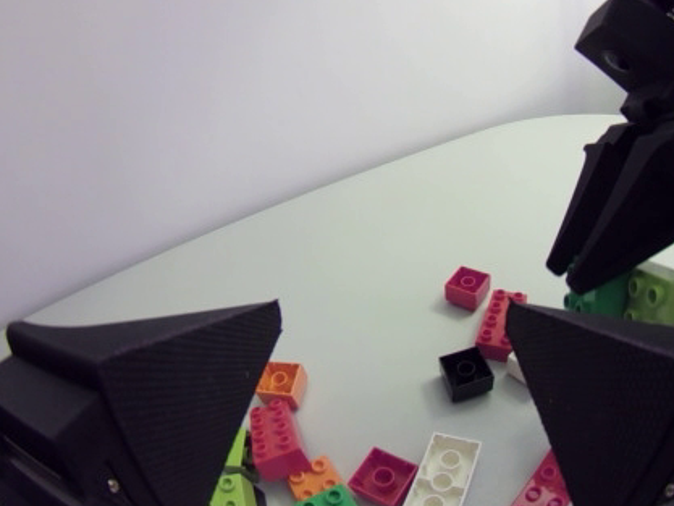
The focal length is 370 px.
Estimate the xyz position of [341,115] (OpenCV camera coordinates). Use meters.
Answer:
(0.004, -0.227, 0.581)

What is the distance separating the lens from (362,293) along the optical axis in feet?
1.21

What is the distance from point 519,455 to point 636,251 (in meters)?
0.16

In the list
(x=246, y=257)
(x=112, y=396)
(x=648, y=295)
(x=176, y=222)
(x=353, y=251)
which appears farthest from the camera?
(x=176, y=222)

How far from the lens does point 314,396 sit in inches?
10.91

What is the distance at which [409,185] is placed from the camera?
21.38 inches

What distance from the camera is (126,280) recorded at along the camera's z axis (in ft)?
1.59

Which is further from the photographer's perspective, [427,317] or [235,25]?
[235,25]

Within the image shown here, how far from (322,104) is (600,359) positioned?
0.57m

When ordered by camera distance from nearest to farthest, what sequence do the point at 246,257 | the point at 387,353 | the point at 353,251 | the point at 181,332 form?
the point at 181,332, the point at 387,353, the point at 353,251, the point at 246,257

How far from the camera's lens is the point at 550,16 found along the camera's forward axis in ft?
2.12

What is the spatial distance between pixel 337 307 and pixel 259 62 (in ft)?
1.24

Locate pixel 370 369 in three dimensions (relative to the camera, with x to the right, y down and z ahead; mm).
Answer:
(26, 95, 289)

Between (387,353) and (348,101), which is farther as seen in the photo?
(348,101)

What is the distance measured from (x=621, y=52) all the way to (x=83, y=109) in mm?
588

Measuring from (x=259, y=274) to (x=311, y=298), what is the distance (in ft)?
0.29

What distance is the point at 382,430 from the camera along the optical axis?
9.45 inches

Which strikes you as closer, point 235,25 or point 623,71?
point 623,71

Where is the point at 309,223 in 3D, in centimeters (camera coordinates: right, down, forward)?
(-3.8, -4.0, 50.8)

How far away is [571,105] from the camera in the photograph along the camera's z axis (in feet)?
2.64

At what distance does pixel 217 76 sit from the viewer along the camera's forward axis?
0.47m

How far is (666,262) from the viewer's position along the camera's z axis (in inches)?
10.72

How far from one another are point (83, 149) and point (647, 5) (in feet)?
2.02
